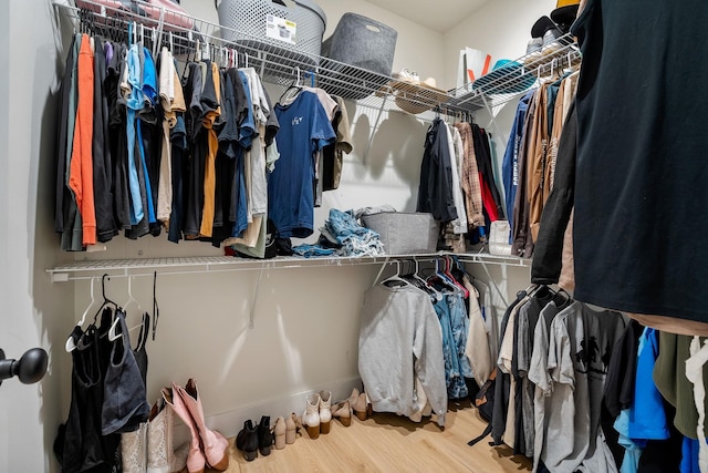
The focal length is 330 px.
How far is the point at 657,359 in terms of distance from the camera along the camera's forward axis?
1.13 metres

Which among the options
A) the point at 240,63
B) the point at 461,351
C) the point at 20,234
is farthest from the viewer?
the point at 461,351

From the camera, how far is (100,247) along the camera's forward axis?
47.2 inches

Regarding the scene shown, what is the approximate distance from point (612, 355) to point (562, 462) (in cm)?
54

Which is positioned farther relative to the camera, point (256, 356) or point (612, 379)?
point (256, 356)

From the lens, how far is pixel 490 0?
2.34m

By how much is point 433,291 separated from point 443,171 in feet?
2.45

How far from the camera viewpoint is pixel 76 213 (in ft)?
3.67

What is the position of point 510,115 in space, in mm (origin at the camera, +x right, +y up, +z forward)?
(1048, 807, 2213)

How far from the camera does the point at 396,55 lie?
248 centimetres

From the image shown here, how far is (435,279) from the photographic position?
88.4 inches

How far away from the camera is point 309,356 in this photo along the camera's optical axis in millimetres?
2078

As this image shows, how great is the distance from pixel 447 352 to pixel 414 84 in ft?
5.29

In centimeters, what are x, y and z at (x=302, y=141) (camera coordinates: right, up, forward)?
(-25, 46, 161)

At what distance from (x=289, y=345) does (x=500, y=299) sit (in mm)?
1423

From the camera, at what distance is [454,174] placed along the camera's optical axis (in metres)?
2.02

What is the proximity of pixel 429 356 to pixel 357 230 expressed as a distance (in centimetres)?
81

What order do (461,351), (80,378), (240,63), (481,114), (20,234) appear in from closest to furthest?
1. (20,234)
2. (80,378)
3. (240,63)
4. (461,351)
5. (481,114)

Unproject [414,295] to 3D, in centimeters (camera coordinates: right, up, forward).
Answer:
(35, -34, 190)

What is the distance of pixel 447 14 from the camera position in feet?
8.16

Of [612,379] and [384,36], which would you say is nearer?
[612,379]

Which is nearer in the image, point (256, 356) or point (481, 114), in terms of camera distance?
point (256, 356)

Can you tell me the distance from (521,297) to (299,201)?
125 cm
